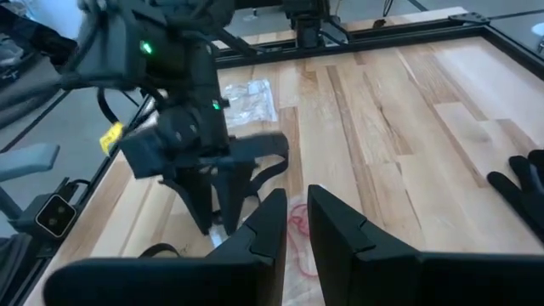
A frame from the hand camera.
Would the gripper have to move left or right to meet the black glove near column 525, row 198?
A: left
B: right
B
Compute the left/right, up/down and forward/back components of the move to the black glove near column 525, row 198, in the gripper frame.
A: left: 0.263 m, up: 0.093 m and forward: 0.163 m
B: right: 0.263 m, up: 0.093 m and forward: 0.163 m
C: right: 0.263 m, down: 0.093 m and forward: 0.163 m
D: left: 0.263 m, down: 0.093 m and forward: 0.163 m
C
